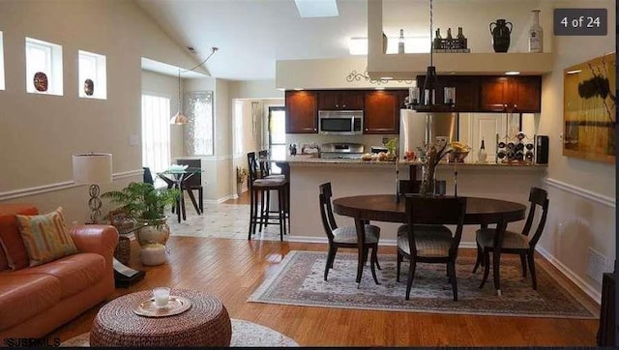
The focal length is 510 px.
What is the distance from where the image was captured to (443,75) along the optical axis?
18.9 ft

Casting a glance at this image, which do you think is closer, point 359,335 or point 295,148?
point 359,335

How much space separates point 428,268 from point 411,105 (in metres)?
1.56

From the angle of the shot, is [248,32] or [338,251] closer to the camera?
[338,251]

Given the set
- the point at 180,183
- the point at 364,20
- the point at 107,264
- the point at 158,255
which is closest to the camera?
the point at 107,264

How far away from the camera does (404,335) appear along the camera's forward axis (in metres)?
3.29

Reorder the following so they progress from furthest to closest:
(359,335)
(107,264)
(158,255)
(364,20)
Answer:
1. (364,20)
2. (158,255)
3. (107,264)
4. (359,335)

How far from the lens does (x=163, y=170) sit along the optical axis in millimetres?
8531

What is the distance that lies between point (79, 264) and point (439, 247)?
2.62 m

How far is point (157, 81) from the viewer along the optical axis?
8312 mm

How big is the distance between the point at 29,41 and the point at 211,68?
427cm

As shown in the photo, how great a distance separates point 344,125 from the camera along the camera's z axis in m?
8.16

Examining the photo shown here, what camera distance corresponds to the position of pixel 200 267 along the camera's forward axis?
4.97m

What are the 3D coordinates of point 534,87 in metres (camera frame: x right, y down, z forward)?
(2.49, -0.97, 5.62)

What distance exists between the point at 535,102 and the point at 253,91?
557 centimetres

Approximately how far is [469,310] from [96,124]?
13.8 feet

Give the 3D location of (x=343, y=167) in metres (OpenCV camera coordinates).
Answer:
(0.40, -0.08, 5.89)

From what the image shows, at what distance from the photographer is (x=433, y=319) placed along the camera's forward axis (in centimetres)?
357

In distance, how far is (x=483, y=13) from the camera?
610 cm

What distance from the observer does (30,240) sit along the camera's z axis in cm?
346

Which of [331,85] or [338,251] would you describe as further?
[331,85]

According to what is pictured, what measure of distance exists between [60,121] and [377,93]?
4.75 m

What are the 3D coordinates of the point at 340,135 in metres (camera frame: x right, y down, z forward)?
(0.53, -0.65, 8.50)
